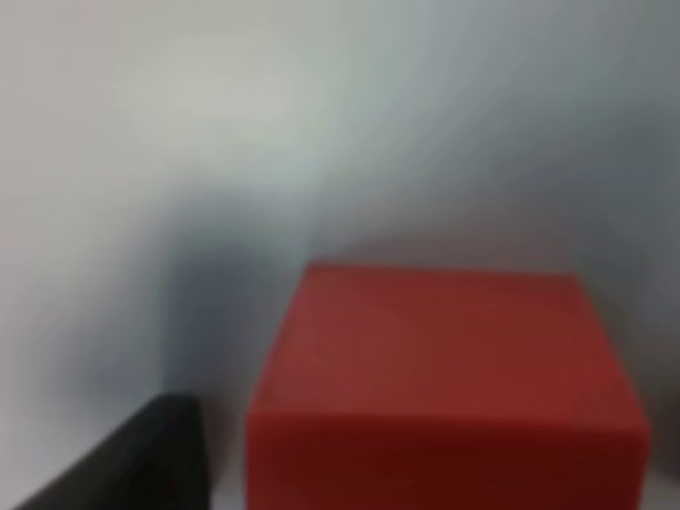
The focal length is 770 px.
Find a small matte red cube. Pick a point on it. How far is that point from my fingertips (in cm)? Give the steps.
Where the fingertips would meet: pixel (439, 430), depth ≈ 12.0 cm
Small matte red cube: pixel (444, 396), depth ≈ 8.3 cm
Ahead = object depth - fingertip depth = 8.3 - 12.0 = -3.7 cm
Right of the fingertips ≈ -0.1 cm
Down from the fingertips ≈ -1.3 cm
Total distance = sqrt(ahead^2 + right^2 + down^2) = sqrt((-3.7)^2 + (-0.1)^2 + (-1.3)^2) = 3.9 cm
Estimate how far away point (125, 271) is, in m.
0.110
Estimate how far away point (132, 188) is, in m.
0.106
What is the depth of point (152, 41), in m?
0.101
